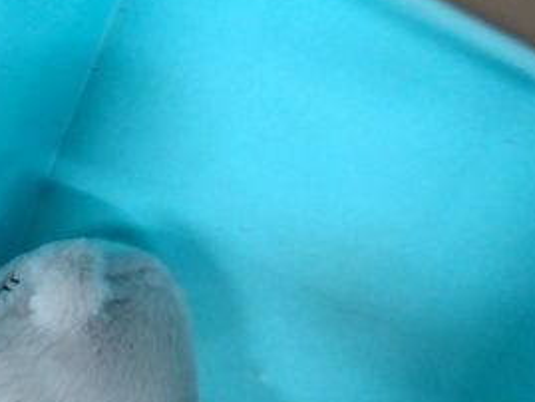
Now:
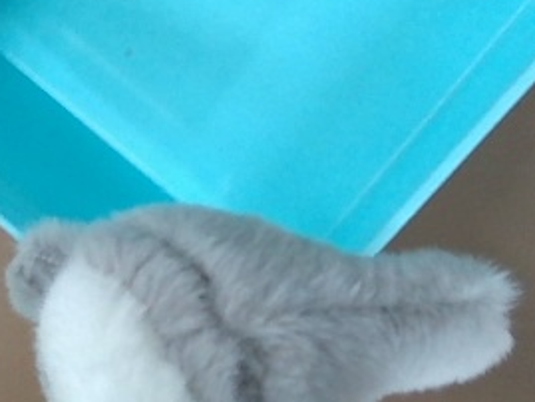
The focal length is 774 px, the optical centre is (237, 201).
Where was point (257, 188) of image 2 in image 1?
out of view
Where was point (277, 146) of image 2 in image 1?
out of view
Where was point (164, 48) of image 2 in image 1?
out of view
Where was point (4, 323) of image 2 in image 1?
out of view
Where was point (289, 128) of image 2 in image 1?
out of view
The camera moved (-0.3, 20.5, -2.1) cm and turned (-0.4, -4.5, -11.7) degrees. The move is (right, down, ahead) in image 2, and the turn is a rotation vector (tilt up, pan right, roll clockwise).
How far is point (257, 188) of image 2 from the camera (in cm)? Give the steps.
Same point in image 1: out of view, so can't triangulate
Depth by eye ≈ 37.8 cm
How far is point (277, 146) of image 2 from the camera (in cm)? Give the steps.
Same point in image 1: out of view, so can't triangulate
Depth by eye ≈ 36.9 cm
